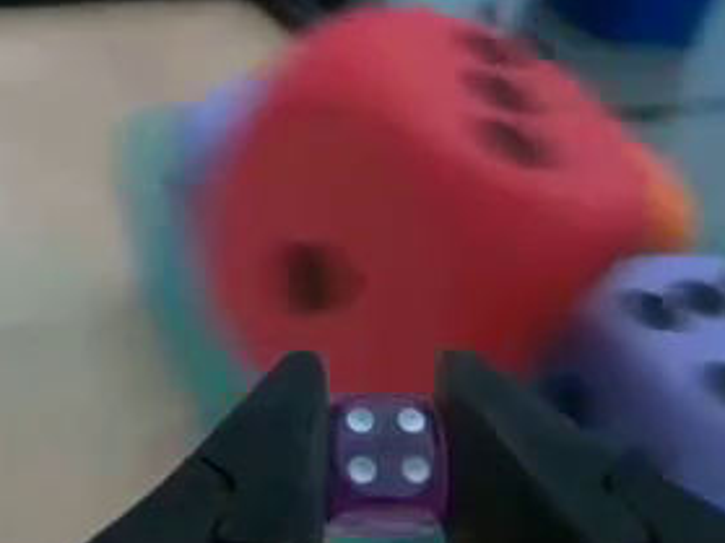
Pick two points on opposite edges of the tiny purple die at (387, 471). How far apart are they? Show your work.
Real span ≈ 1.6 cm
Endpoints: (387, 393), (387, 536)
Span in the image = 536 - 393 = 143 px
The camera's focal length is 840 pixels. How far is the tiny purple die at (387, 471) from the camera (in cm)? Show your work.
Distance = focal length · real span / span in the image = 840 · 1.6 / 143 = 9.4 cm
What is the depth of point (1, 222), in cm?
37.2
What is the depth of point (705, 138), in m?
2.552
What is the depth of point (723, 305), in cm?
23.3
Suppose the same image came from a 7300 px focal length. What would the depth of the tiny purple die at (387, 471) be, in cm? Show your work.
Distance = focal length · real span / span in the image = 7300 · 1.6 / 143 = 81.7 cm
